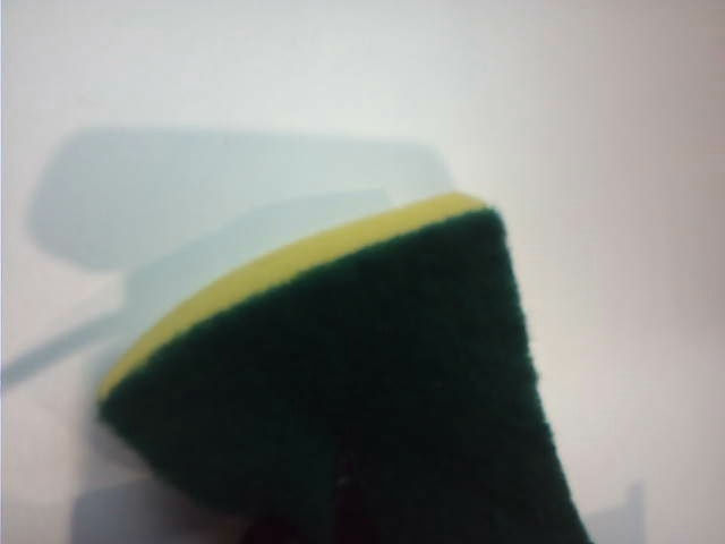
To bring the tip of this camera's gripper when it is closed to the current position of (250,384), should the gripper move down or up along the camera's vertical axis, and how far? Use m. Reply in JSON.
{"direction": "up", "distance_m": 0.022}

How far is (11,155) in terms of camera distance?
0.083m

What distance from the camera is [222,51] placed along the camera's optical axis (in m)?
0.095

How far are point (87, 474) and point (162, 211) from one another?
4.6cm

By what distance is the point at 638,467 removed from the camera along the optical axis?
0.427ft

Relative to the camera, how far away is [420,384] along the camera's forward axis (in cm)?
8.1

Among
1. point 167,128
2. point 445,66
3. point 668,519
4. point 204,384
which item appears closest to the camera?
point 204,384

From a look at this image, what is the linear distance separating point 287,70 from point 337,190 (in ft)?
0.080

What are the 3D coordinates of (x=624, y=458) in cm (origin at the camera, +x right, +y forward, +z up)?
(6.3, 12.8, -4.6)

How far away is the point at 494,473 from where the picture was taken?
8.8 cm

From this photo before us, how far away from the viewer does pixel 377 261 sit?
3.14 inches

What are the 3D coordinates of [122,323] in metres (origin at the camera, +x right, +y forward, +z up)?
(-0.042, 0.088, -0.009)

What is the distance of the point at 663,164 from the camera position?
5.31 inches

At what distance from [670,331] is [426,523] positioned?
89 millimetres

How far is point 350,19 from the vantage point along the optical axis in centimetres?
10.4

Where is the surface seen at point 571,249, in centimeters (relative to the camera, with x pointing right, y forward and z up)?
(4.8, 12.4, 0.6)

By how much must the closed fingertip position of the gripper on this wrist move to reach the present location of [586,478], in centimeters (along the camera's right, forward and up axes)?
(6.0, 2.9, -1.1)

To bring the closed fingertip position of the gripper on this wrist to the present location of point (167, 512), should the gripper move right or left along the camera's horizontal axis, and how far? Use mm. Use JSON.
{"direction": "left", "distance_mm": 26}

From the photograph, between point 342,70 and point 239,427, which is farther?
point 342,70

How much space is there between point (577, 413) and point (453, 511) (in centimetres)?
5.2

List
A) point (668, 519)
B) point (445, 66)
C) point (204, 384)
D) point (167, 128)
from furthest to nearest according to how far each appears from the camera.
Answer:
point (668, 519) > point (445, 66) > point (167, 128) > point (204, 384)

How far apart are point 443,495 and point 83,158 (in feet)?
0.269

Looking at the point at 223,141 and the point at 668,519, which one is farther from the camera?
the point at 668,519

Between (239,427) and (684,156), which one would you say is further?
(684,156)

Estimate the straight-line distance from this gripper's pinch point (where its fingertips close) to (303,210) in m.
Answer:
0.051

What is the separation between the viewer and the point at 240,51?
0.096 metres

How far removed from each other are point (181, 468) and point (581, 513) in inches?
3.75
